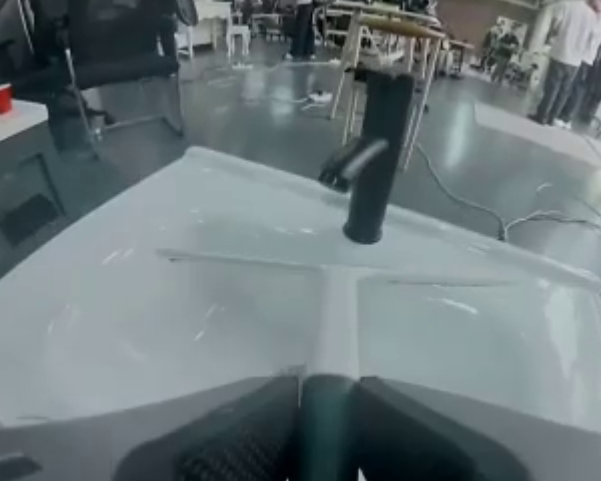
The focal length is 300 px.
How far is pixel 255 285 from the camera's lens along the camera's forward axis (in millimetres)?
276

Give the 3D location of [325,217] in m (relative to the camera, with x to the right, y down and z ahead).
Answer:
(0.030, -0.028, 0.366)

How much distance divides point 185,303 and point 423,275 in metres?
0.221

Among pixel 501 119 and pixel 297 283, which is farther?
pixel 501 119

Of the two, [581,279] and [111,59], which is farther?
[111,59]

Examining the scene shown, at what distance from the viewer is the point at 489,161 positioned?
1.677 meters

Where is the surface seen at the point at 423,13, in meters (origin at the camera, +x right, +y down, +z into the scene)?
(0.760, -1.461, 1.551)

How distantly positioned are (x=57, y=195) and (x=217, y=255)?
876mm

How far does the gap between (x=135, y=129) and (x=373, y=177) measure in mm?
2040

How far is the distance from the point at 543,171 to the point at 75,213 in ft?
8.812

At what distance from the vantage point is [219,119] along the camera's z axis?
194.3 cm

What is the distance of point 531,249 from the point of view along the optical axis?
1.049 m

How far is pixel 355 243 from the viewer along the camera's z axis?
0.333 m

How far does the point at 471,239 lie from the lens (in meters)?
0.332

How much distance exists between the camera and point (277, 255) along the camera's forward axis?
304mm

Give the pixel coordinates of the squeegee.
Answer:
(323, 307)

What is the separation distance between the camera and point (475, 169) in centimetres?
155.9

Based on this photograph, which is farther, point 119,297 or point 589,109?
point 589,109
